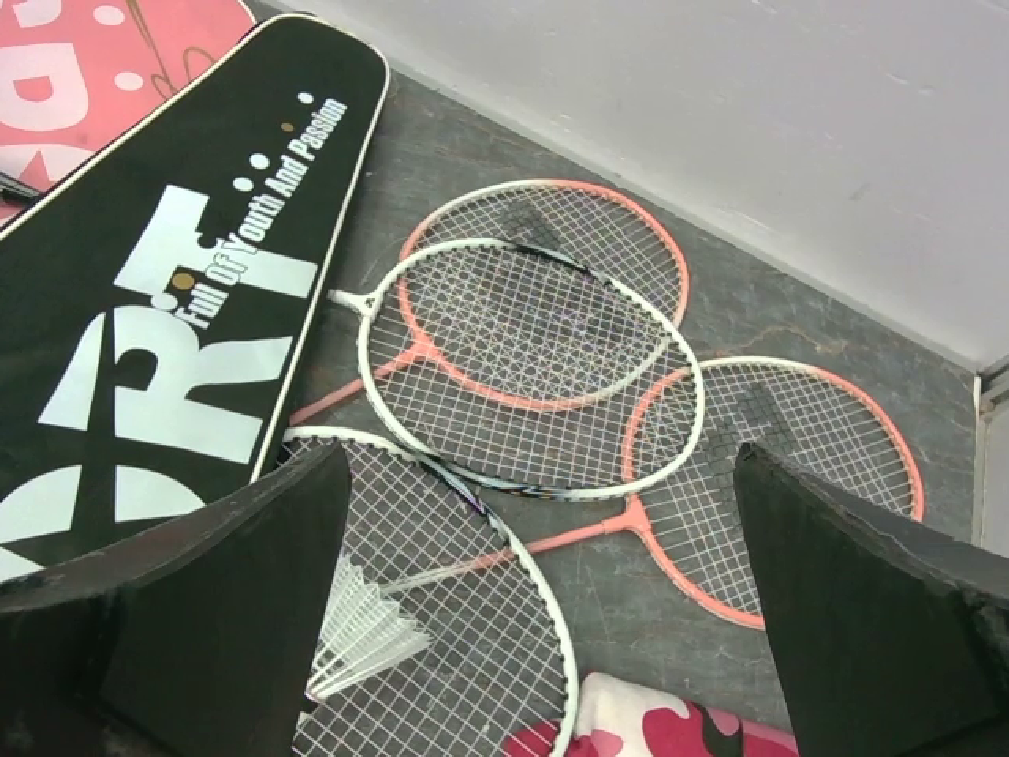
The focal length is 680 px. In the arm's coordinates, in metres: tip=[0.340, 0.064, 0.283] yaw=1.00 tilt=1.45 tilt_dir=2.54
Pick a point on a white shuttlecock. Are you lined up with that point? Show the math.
White shuttlecock: at (372, 637)
Spot straight below the gripper: (423, 660)
Gap right in the image ≈ -0.028 m
Gap up in the image ≈ 0.000 m
Image right, in the arm's axes = (cos(yaw), sin(yaw)) = (cos(1.00), sin(1.00)) = (0.540, 0.841)
Image up, in the arm's axes = (-sin(yaw), cos(yaw)) = (-0.841, 0.540)
Move = gap right × image right + gap up × image up = -0.028 × (0.540, 0.841) + 0.000 × (-0.841, 0.540) = (-0.015, -0.024) m
Target = tip + move = (0.340, 0.064) + (-0.015, -0.024) = (0.325, 0.040) m
Length of the move = √((-0.015)² + (-0.024)²) = 0.028 m
Lined up (within 0.02 m)? 0.028 ≥ 0.02, so no
